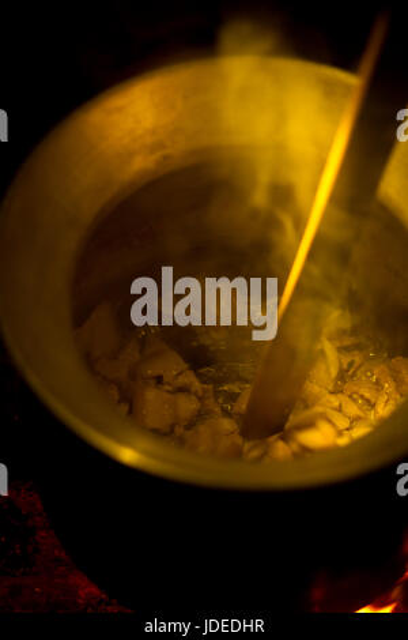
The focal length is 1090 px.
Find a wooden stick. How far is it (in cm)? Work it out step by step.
Position in the image: (287, 341)
Endpoints: (263, 435), (381, 18)
Apparent size = √((381 − 263)² + (435 − 18)²) = 433 px
Actual size ≈ 30.9 cm
Distance = focal length × actual size ÷ apparent size = 1090 × 30.9 ÷ 433 = 77.8 cm
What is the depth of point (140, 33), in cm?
112.8
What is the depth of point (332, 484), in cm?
66.2
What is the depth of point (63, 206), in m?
0.765
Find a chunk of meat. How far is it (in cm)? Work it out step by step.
Position in the image: (214, 437)
Endpoints: (182, 435), (241, 440)
Apparent size = √((241 − 182)² + (440 − 435)²) = 59 px
Actual size ≈ 4.7 cm
Distance = focal length × actual size ÷ apparent size = 1090 × 4.7 ÷ 59 = 86.8 cm
